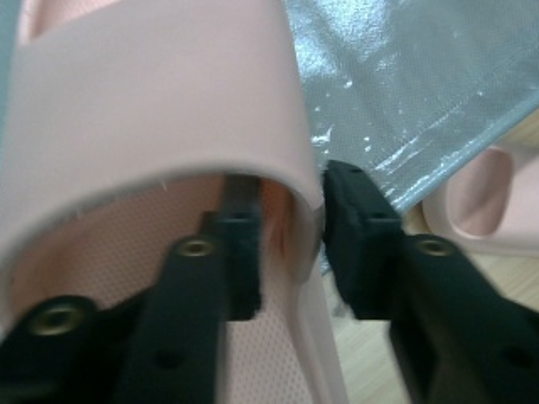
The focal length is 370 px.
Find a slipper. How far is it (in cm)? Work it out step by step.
Pixel: (531, 202)
Opposite edges: (521, 254), (534, 150)
Apparent size = sqrt((534 - 521)^2 + (254 - 150)^2) = 105 px
True size: about 9.2 cm
Depth = focal length * true size / apparent size = 370 * 9.2 / 105 = 32.4 cm
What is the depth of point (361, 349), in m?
0.330
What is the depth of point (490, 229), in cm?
30.8
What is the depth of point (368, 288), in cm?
8.6
